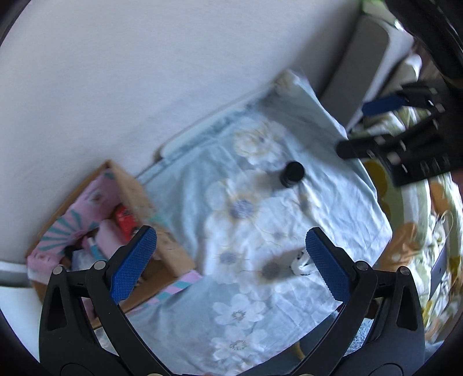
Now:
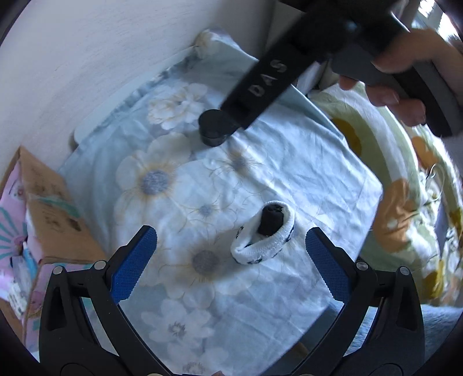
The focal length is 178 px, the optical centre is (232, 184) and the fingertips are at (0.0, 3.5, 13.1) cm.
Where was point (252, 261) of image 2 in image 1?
[305, 274]
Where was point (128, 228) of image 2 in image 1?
[216, 242]
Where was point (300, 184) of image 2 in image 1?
[339, 225]
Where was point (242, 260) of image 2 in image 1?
[298, 273]
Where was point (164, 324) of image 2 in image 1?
[230, 311]
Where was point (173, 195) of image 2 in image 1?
[256, 221]
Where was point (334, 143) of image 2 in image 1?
[368, 196]
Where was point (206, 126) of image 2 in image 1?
[288, 175]
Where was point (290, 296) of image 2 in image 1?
[316, 298]
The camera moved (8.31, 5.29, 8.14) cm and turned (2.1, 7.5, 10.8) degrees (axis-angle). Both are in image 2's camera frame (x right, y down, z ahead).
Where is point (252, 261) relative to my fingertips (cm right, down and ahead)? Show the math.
Same point in image 1: (305, 274)
Lens distortion: too large to triangulate
Depth: about 16.4 cm
Right of the camera: about 2.0 cm
Down from the camera: about 7.6 cm
Offset = (right, down, depth) - fingertips = (2.0, 7.6, 16.4) - (0.0, 3.5, 13.1) = (2.0, 4.1, 3.3) cm
Between the fingers? no
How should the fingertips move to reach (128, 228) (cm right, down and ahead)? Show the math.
Same point in image 1: (216, 242)
Lens distortion: too large to triangulate
Depth: about 18.0 cm
Right of the camera: about -12.2 cm
Down from the camera: about 5.3 cm
Offset = (right, down, depth) - fingertips = (-12.2, 5.3, 18.0) - (0.0, 3.5, 13.1) = (-12.2, 1.8, 4.9) cm
Between the fingers? no
